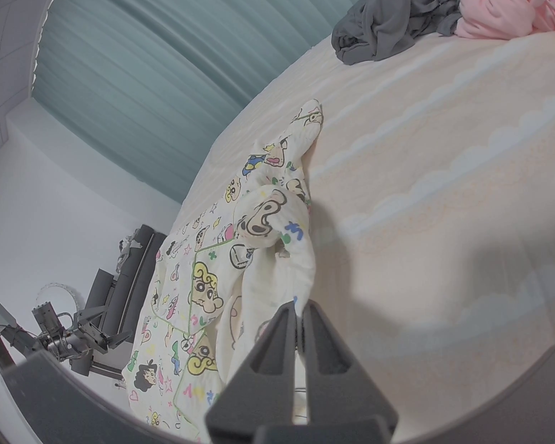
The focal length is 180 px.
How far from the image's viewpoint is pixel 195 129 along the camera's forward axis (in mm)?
1496

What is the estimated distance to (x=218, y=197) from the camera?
0.393 m

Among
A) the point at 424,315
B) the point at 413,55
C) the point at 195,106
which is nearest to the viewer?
the point at 424,315

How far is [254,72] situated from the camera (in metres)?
1.093

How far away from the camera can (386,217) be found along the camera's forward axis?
10.4 cm

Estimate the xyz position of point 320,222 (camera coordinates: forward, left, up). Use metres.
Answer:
(0.144, -0.034, -0.001)

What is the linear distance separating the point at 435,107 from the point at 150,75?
1.864 meters

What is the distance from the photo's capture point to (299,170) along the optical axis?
0.575 ft

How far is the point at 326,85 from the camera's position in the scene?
275mm

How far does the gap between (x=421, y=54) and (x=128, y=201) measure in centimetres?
248.9

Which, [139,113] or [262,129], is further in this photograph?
[139,113]

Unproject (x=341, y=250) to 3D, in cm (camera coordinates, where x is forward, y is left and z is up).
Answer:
(11.8, -4.2, -2.0)

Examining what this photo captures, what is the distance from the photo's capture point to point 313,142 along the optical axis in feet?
0.692

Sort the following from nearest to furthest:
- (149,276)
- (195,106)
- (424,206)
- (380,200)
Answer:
(424,206)
(380,200)
(195,106)
(149,276)

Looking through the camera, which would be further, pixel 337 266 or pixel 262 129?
pixel 262 129

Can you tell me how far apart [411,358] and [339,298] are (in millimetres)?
51

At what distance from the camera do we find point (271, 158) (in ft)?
0.659

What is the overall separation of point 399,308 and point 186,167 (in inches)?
84.43

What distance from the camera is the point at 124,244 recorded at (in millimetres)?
1773

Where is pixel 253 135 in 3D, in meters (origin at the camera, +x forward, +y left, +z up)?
(0.449, 0.065, 0.223)

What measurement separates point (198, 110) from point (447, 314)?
1.787 meters

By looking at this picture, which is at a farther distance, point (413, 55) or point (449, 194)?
point (413, 55)

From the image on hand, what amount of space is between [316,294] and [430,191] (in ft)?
0.313
